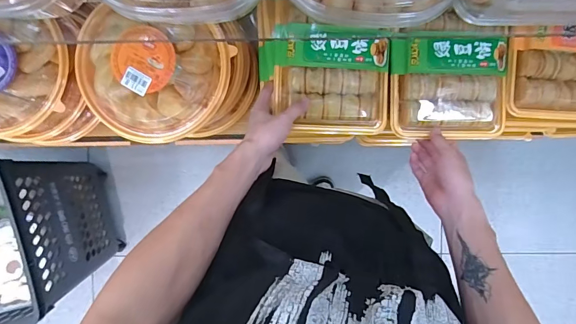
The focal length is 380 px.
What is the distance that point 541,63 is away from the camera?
0.51 metres

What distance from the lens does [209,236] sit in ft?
1.24

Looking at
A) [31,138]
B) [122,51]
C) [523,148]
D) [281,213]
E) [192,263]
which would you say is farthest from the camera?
[523,148]

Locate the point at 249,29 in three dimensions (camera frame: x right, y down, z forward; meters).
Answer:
(-0.062, -0.217, 0.623)

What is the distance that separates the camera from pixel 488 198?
125.2cm

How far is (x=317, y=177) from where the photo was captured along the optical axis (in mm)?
1286

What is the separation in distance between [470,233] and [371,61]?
254 millimetres

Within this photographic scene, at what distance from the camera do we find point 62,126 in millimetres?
651

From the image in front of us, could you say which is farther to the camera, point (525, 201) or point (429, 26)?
point (525, 201)

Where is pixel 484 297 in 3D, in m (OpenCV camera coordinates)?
(0.200, 0.138, 0.385)

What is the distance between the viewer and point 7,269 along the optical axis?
2.929ft

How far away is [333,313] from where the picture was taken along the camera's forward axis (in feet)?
0.90

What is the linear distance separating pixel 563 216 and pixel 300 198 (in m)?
1.20

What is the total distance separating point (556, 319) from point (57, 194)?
1.55m

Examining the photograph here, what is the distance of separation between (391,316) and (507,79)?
413mm

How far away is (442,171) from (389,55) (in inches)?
6.94

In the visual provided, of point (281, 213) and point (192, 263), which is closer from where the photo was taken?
point (192, 263)

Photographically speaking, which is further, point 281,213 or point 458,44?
point 458,44

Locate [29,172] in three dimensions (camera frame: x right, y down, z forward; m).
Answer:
(-0.614, 0.024, 0.922)

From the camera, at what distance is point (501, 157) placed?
1.20 metres

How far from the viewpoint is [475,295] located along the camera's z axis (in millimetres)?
392

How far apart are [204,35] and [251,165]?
24.7 cm

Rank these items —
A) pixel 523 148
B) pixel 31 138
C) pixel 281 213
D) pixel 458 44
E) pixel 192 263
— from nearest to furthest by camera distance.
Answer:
pixel 192 263
pixel 281 213
pixel 458 44
pixel 31 138
pixel 523 148
